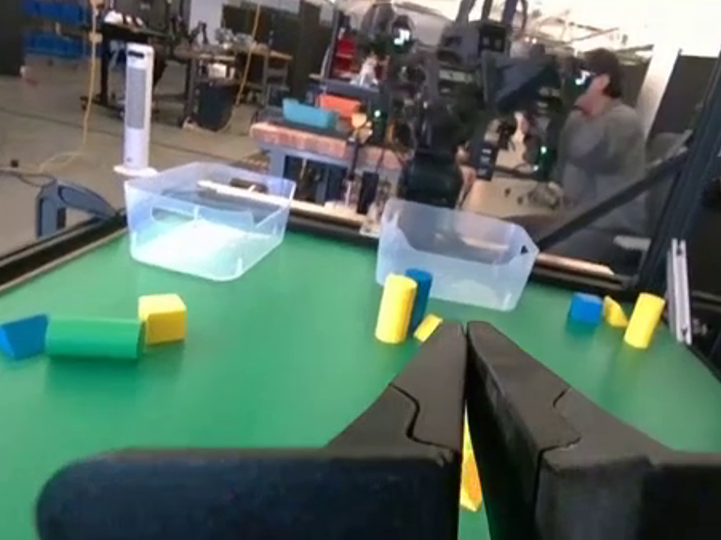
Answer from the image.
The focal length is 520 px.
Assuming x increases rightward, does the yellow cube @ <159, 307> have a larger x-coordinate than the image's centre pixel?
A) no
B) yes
A
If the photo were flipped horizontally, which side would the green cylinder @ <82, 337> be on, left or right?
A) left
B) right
B
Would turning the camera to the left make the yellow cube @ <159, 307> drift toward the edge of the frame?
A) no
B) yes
A
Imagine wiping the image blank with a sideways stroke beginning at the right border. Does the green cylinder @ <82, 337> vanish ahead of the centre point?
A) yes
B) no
B
